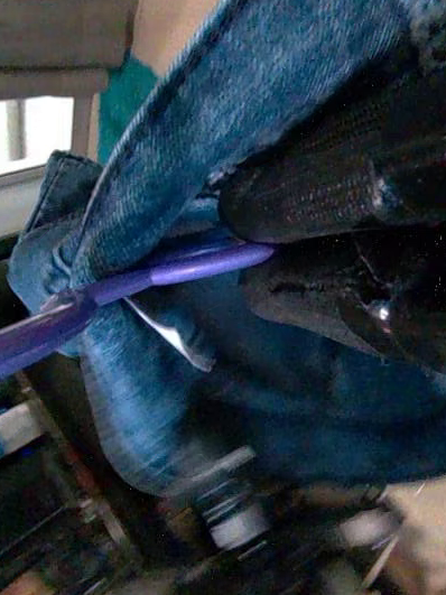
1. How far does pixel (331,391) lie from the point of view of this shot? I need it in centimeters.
13.4 centimeters
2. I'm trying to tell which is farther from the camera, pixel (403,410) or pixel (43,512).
Pixel (43,512)
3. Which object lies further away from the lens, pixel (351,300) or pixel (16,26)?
Pixel (16,26)
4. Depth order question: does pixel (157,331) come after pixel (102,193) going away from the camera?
Yes
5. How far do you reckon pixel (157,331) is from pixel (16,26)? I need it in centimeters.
110.5 centimeters
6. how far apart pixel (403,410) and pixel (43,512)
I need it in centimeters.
113.5 centimeters
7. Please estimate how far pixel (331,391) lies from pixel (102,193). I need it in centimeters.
8.8 centimeters
